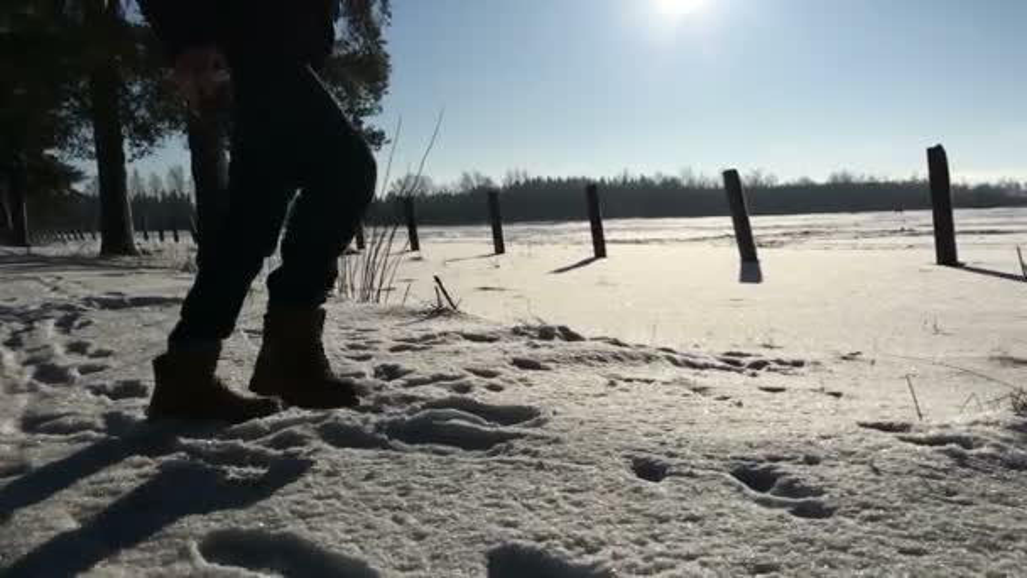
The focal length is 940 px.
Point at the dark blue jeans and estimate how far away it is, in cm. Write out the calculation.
Location: (271, 196)
Opposite edges: (223, 338), (318, 78)
Size in pixels = √((318 − 223)² + (338 − 78)²) = 277 px
True size ≈ 61.7 cm
Distance from the camera = focal length × true size ÷ size in pixels = 940 × 61.7 ÷ 277 = 209.4 cm
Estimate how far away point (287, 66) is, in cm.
209.9
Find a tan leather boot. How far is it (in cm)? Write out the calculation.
Location: (200, 391)
Opposite edges: (154, 376), (277, 411)
Size in pixels = √((277 − 154)² + (411 − 376)²) = 128 px
True size ≈ 28.4 cm
Distance from the camera = focal length × true size ÷ size in pixels = 940 × 28.4 ÷ 128 = 208.6 cm
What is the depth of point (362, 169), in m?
2.17
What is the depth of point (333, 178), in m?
2.14
